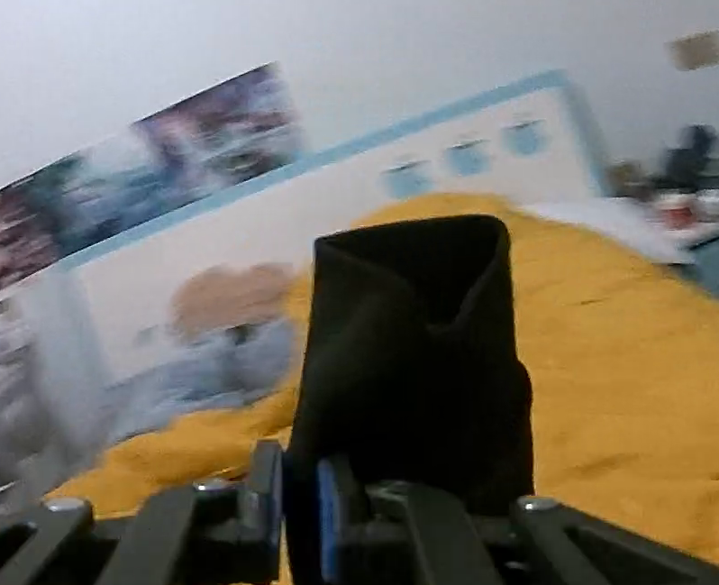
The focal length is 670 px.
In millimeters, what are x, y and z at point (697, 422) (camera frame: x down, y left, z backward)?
(121, -324, -579)

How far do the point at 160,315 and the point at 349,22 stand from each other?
0.99 metres

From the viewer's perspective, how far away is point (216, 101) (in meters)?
1.82

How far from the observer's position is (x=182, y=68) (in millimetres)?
1798

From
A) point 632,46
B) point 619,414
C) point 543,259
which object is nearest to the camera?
point 619,414

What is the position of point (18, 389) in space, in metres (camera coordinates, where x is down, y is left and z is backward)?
(0.288, 0.999, -1.798)

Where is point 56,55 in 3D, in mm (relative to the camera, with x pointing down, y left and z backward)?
(-713, 891, -1785)

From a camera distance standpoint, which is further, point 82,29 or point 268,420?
point 82,29

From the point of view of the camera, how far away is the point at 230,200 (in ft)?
6.09

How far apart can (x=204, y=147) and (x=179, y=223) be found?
0.23 meters

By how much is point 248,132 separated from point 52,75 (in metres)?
0.64

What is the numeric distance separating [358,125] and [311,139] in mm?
135

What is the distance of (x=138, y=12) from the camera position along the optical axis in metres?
1.75

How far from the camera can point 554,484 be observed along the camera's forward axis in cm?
64.7

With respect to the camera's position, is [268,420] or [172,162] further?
[172,162]

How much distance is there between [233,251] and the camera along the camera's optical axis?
6.131ft

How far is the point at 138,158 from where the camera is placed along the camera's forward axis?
186.3 cm

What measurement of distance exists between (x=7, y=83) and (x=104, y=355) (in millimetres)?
904

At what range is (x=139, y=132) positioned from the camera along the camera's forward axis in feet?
6.05

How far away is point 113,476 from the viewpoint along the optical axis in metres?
1.12

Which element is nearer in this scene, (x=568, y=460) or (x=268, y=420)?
(x=568, y=460)

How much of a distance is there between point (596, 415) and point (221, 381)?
0.93 metres

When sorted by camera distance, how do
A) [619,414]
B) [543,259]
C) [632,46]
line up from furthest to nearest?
[632,46]
[543,259]
[619,414]
